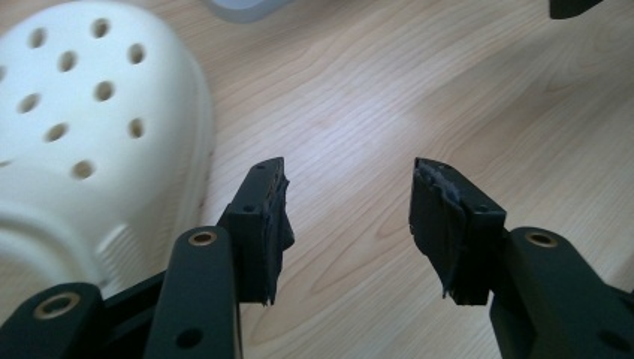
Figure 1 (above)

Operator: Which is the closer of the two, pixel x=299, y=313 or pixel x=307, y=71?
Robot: pixel x=299, y=313
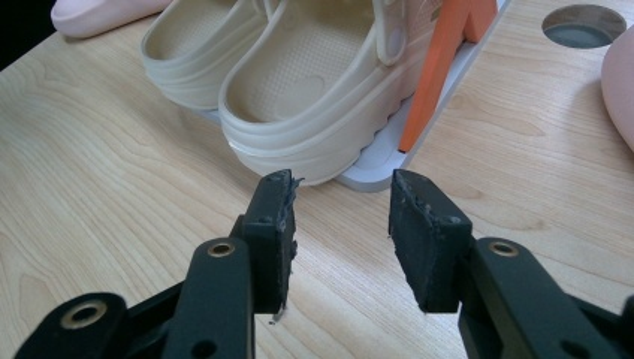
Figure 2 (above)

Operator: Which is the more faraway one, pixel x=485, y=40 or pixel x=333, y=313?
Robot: pixel x=485, y=40
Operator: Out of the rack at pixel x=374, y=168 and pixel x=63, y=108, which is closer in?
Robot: rack at pixel x=374, y=168
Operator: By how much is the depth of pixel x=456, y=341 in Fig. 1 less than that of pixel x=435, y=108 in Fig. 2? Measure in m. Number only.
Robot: 0.03
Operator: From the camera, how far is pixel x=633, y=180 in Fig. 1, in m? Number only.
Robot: 0.23
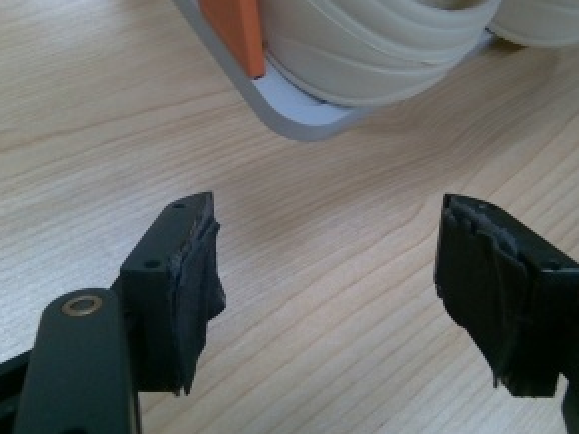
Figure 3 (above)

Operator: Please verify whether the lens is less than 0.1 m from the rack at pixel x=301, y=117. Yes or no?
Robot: no
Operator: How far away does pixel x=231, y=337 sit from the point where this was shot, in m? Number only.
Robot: 0.15
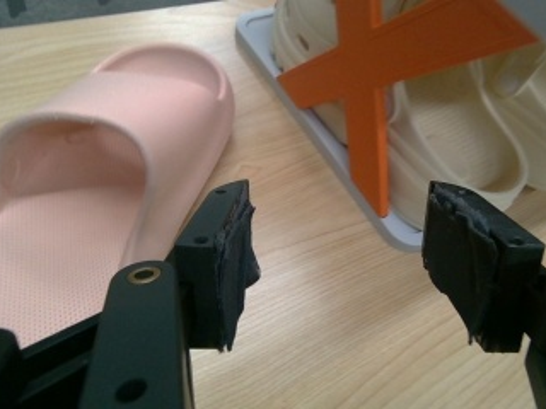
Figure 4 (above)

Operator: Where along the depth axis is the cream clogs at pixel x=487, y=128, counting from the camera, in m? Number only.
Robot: 0.25
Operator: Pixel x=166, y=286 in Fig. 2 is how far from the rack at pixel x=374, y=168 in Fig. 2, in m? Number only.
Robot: 0.15
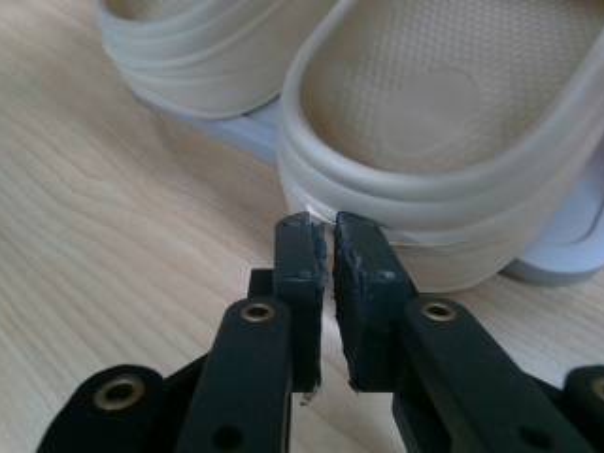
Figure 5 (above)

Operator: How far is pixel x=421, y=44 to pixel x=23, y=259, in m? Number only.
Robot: 0.19
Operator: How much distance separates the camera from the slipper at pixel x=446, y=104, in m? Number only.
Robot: 0.13
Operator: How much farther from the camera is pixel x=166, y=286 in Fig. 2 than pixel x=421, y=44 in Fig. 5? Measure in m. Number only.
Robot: 0.07
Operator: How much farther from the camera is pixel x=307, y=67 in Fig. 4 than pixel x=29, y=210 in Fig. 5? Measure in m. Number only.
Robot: 0.06
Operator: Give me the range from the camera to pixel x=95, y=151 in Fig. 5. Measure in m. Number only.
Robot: 0.21
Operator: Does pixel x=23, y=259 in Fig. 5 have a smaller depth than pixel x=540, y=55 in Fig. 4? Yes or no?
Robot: yes
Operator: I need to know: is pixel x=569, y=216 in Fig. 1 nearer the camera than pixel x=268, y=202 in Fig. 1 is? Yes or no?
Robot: no
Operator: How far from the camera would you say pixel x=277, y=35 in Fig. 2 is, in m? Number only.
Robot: 0.21
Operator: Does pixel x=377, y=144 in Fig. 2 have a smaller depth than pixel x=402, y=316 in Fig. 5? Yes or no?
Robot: no
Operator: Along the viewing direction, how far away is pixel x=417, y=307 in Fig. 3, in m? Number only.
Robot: 0.17
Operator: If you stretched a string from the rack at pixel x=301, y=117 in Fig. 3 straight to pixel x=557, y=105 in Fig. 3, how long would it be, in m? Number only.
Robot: 0.16
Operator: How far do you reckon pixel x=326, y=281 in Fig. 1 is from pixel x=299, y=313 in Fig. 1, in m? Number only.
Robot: 0.02
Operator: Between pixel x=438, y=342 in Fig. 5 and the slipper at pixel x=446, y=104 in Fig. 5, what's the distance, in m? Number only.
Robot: 0.09
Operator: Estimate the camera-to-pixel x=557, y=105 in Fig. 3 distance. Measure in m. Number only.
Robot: 0.24
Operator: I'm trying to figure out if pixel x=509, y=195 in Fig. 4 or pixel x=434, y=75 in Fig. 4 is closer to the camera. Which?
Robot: pixel x=509, y=195 in Fig. 4
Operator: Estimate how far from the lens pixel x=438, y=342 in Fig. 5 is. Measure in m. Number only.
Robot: 0.06
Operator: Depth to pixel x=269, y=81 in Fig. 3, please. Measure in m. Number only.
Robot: 0.17
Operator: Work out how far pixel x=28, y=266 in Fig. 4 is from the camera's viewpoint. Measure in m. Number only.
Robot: 0.22
